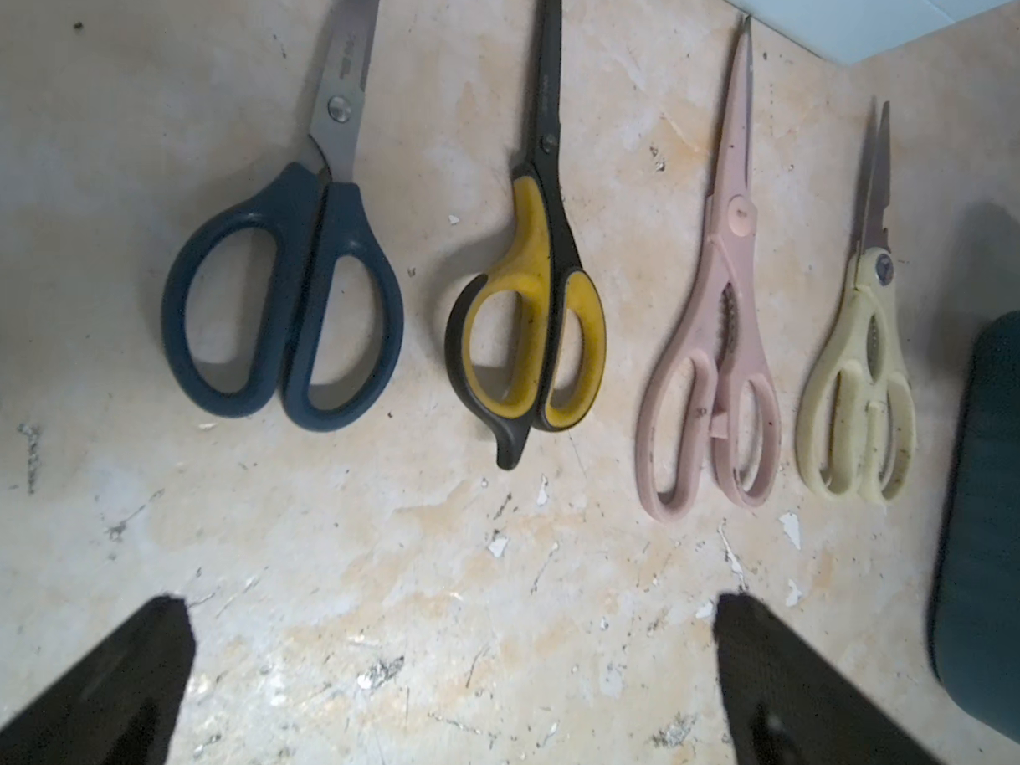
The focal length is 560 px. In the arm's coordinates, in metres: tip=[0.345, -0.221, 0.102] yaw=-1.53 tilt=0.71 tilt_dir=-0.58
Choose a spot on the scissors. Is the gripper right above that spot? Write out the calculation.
Scissors: pixel (313, 216)
Spot straight below the gripper: (340, 503)
Error right in the image ≈ -0.013 m
Error up in the image ≈ 0.081 m
Image right, in the arm's axes = (cos(yaw), sin(yaw)) = (cos(-1.53), sin(-1.53)) = (0.041, -0.999)
Image up, in the arm's axes = (-sin(yaw), cos(yaw)) = (0.999, 0.041)
Move = error right × image right + error up × image up = -0.013 × (0.041, -0.999) + 0.081 × (0.999, 0.041) = (0.080, 0.016) m
Target = tip + move = (0.345, -0.221) + (0.080, 0.016) = (0.425, -0.205) m
Distance to move = √(0.080² + 0.016²) = 0.082 m
Lined up (within 0.02 m)? 0.082 ≥ 0.02, so no
